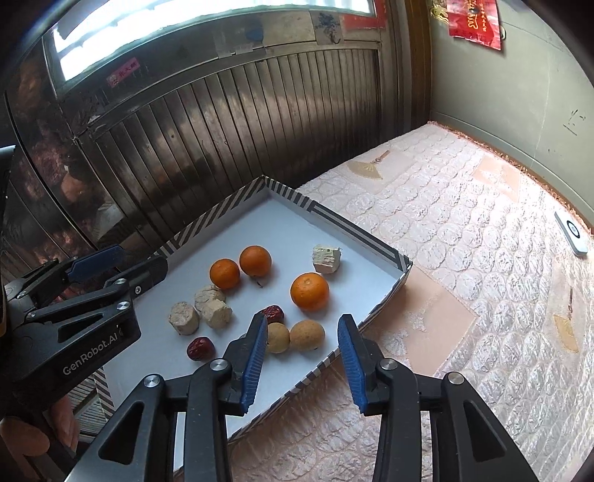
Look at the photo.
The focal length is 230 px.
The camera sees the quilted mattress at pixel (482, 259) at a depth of 20.3 centimeters.
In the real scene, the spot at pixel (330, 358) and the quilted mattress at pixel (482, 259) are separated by 21.0 centimeters, point to point.
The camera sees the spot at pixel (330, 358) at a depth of 15.4 centimeters.
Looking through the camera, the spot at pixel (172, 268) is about 27.1 centimeters away.
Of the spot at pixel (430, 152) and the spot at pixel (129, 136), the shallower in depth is the spot at pixel (129, 136).
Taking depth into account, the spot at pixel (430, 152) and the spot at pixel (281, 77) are 30.6 centimeters apart.
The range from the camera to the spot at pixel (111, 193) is 23.3 centimeters.
